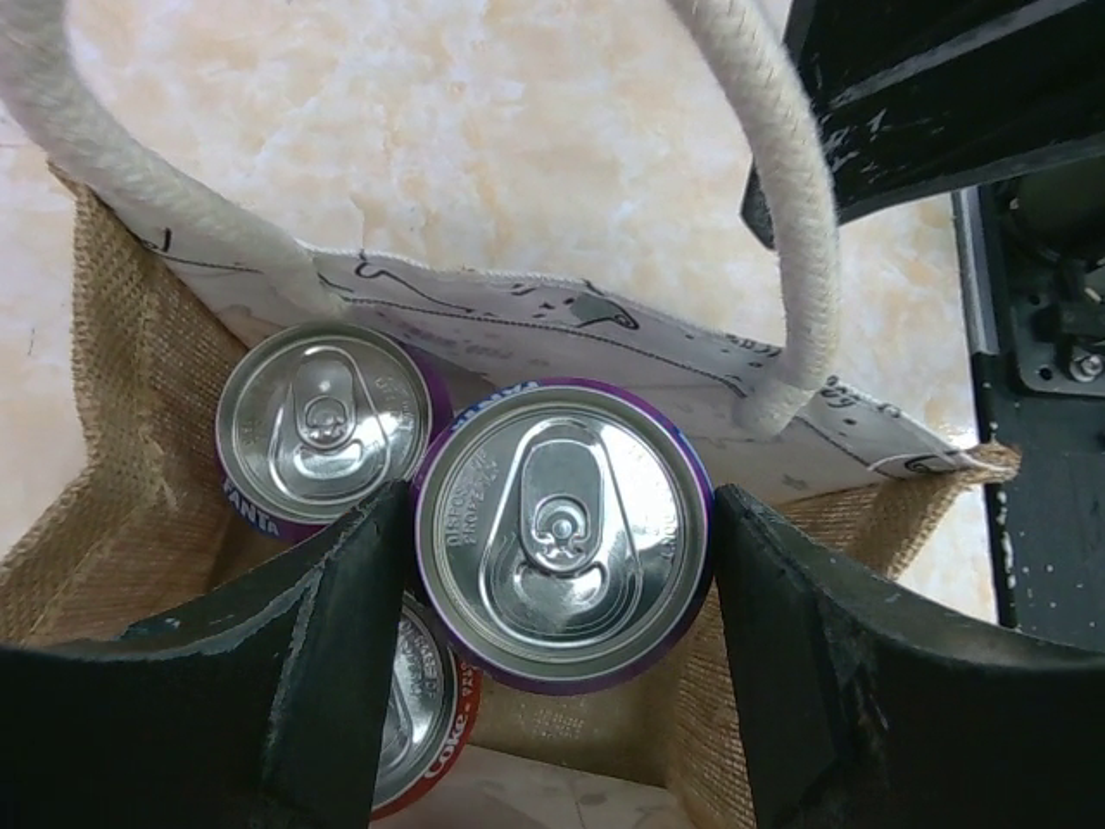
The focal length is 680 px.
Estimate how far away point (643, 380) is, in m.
0.183
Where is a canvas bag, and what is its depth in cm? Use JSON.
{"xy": [128, 544], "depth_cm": 15.7}
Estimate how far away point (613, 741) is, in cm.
26.9
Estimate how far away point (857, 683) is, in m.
0.072
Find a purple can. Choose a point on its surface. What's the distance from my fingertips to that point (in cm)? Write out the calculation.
Where the fingertips would meet: pixel (565, 502), depth ≈ 14.9 cm
Purple can: pixel (561, 518), depth ≈ 12.5 cm
Forward = object depth - fingertip depth = 12.5 - 14.9 = -2.4 cm
Right of the fingertips ≈ -0.1 cm
Down from the fingertips ≈ 0.0 cm
Total distance = √(forward² + right² + down²) = √((-2.4)² + (-0.1)² + 0.0²) = 2.4 cm
